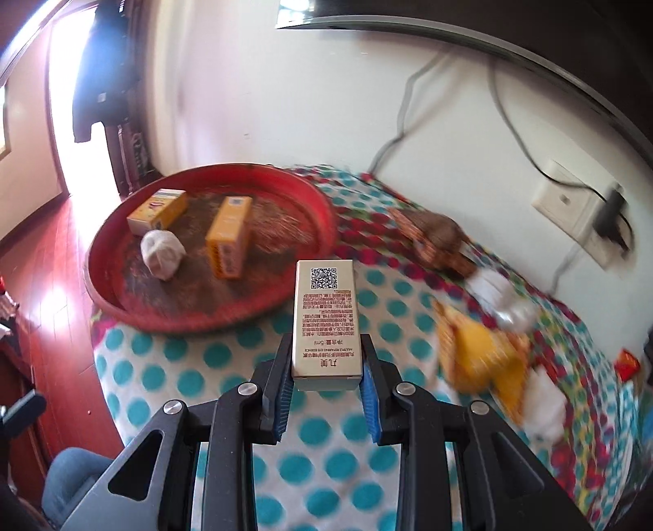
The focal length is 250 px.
<question>I need to know which of the yellow packet at <478, 355> and the gold box at <327, 319> is farther from the camera.</question>
<answer>The yellow packet.</answer>
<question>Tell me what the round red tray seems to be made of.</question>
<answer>It looks like painted metal with a worn surface.</answer>
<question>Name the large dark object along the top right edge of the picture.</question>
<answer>It is a wall-mounted flat screen, probably a television.</answer>
<question>Of the spot at pixel <498, 119> and the spot at pixel <163, 398>, is the latter farther from the camera? Yes or no?</question>
<answer>No.</answer>
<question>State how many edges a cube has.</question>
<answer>Twelve edges</answer>
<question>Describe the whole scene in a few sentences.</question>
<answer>A black two-fingered gripper holds a small box with printed text over a table covered in a colourful dotted cloth. A worn red tray with two small boxes and a crumpled white item sits on the left, and assorted packets and bags lie on the right. A screen hangs on the white wall above, with cables and a socket below it, and a bright doorway is at the back left.</answer>
